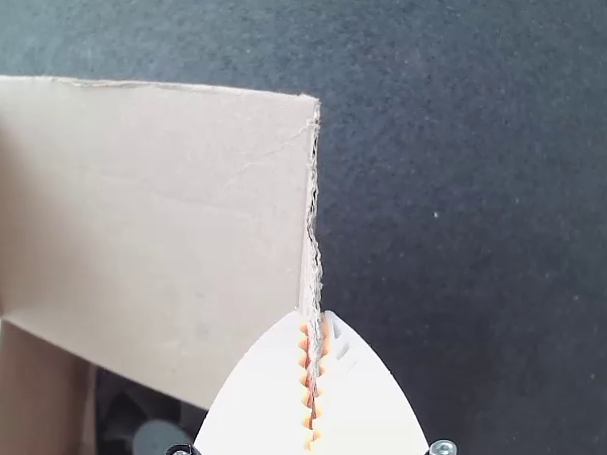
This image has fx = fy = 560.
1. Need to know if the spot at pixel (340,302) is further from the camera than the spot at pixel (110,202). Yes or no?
yes
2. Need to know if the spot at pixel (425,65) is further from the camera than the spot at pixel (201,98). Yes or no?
yes
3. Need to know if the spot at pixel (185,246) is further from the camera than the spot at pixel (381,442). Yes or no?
yes
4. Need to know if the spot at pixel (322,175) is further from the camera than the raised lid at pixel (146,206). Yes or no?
yes
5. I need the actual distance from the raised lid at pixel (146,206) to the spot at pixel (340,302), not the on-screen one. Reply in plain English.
The 3D distance between the raised lid at pixel (146,206) and the spot at pixel (340,302) comes to 5.2 inches.
